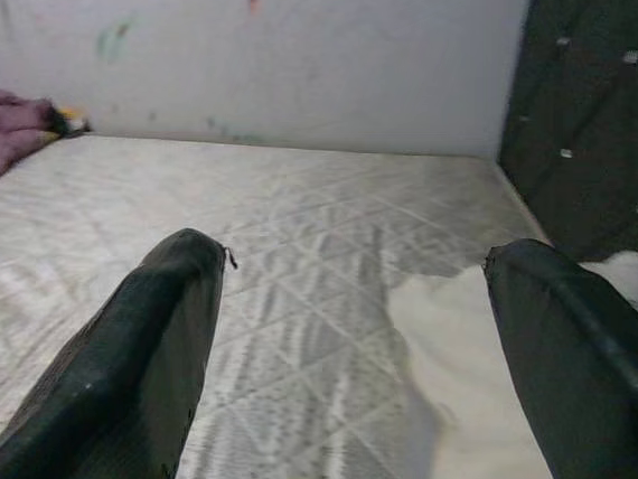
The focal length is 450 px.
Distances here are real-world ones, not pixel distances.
(1) How much is the distance from pixel x=178, y=431 to pixel x=606, y=319?
Solution: ~6.9 centimeters
(2) Which one is closer to the lens, pixel x=450, y=444 or pixel x=348, y=206, in this image?
Solution: Pixel x=450, y=444 is closest.
(3) what is distance of pixel x=510, y=291 to the camera
Solution: Maybe 9.1 centimeters.
(4) Pick the nearer of pixel x=178, y=431 and pixel x=308, y=182.
Solution: Pixel x=178, y=431 is nearer the lens.
(5) Say which is more distant from the camera: pixel x=537, y=16 or pixel x=606, y=319.
Solution: It's pixel x=537, y=16.
(6) What is the true 3D distance from pixel x=537, y=16 to pixel x=348, y=206?
Solution: It comes to 59.5 centimeters.
(7) Roughly how far is pixel x=510, y=291 from pixel x=308, y=182 in the actual scene?
Solution: The distance is about 103.4 centimeters.
